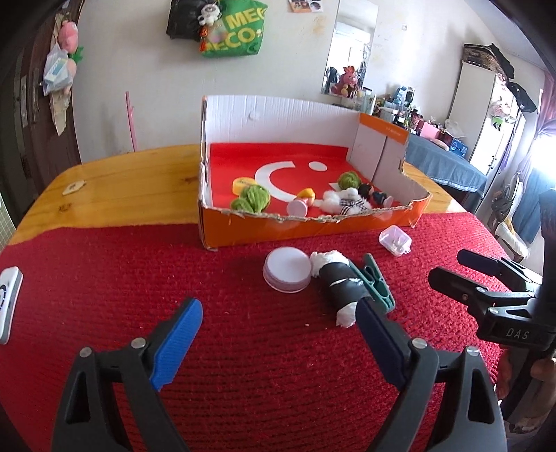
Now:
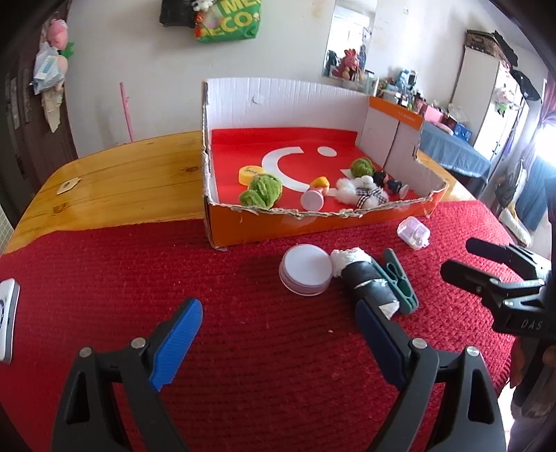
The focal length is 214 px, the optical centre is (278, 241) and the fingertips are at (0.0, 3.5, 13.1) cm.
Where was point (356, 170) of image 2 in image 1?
[342, 183]
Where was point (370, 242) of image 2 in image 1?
[351, 248]
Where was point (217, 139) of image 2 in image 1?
[215, 152]
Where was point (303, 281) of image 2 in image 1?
[283, 279]
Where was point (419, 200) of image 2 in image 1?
[398, 208]
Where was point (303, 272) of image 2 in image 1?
[283, 271]
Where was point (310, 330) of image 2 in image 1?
[287, 323]
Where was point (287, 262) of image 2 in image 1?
[270, 262]
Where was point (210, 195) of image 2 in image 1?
[203, 200]
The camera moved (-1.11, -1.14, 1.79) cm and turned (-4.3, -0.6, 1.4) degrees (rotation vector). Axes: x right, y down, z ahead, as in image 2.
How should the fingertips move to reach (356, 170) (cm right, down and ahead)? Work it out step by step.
Match in image 1: (342, 183)
Lens distortion: too large to triangulate
Depth ~ 25.5 cm
Right of the camera ~ 10.1 cm
Down from the camera ~ -9.2 cm
From the fingertips = (right, down, depth) - fingertips = (10.1, -9.2, 25.5) - (0.0, 3.5, 13.1) = (10.1, -12.7, 12.4) cm
Between the fingers? no
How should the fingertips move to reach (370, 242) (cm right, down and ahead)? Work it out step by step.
Match in image 1: (351, 248)
Lens distortion: too large to triangulate
Depth ~ 19.0 cm
Right of the camera ~ 8.7 cm
Down from the camera ~ 0.1 cm
From the fingertips = (right, down, depth) - fingertips = (8.7, 0.1, 19.0) - (0.0, 3.5, 13.1) = (8.7, -3.4, 5.9) cm
Between the fingers? no
